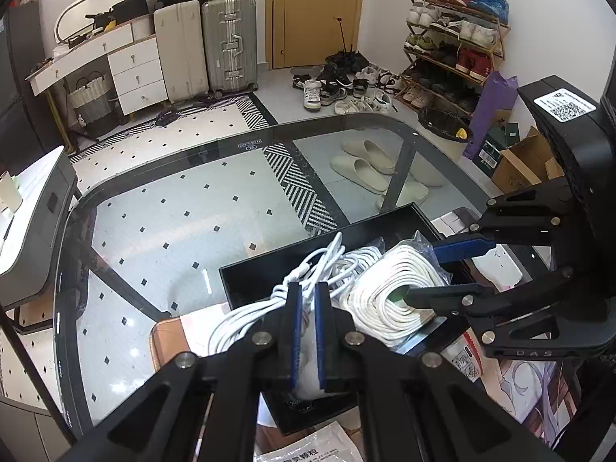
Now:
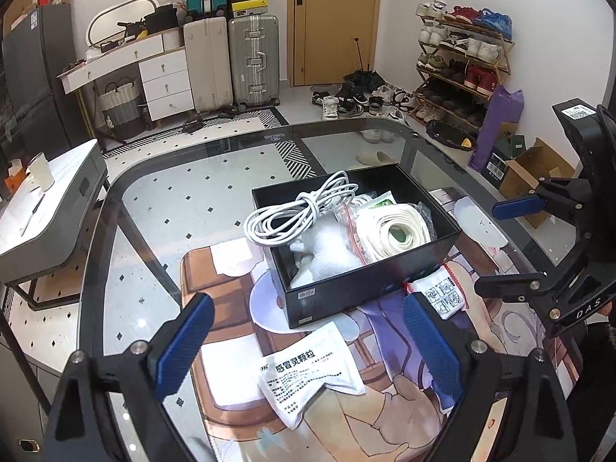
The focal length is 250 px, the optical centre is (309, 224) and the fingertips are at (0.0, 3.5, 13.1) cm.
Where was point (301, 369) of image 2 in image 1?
out of view
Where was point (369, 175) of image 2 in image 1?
[375, 223]
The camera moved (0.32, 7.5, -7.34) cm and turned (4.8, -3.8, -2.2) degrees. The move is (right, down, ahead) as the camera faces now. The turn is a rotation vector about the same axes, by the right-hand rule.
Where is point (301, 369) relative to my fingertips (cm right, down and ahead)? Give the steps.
In image 1: out of view, so can't triangulate
Estimated depth ~ 18.2 cm
Right of the camera ~ -0.7 cm
Down from the camera ~ 12.0 cm
Offset = (right, down, depth) - fingertips = (-0.7, 12.0, 18.2) - (0.0, 3.5, 13.1) = (-0.7, 8.5, 5.1) cm
Would the fingertips close on that exact spot? no
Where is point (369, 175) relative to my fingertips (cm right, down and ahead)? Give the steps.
In image 1: (375, 223)
Lens distortion: small
With the camera's turn undone = (375, 223) rotated by (-4.8, 3.8, 2.2) degrees = (393, 247)
Parallax in y = 247 - 175 = 72 px
Pixels from centre = 247 - 224 = 23 px
Depth = (focal length * move down - pixels from centre * move ahead) / parallax = (250 * 7.5 - 23 * (-7.34)) / 72 = (1875 - (-168.82)) / 72 = 2043.82 / 72 = 28.4 cm
Right of the camera ~ 7.1 cm
Down from the camera ~ -5.8 cm
Offset = (right, down, depth) - fingertips = (7.1, -5.8, 28.4) - (0.0, 3.5, 13.1) = (7.1, -9.3, 15.3) cm
Would the fingertips close on that exact spot? no
